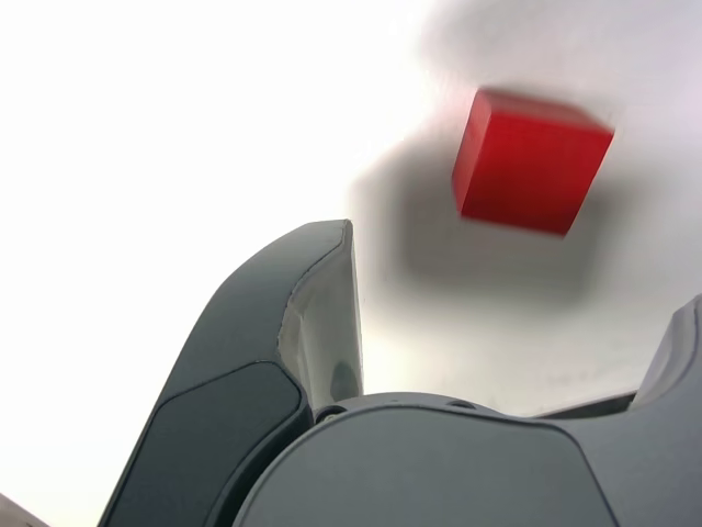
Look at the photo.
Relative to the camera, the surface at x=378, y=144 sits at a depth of 185 mm.
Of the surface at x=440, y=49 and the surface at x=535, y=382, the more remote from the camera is the surface at x=535, y=382.
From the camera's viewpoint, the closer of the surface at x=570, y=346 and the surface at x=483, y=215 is the surface at x=483, y=215.
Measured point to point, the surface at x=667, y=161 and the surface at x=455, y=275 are 99 mm apart.
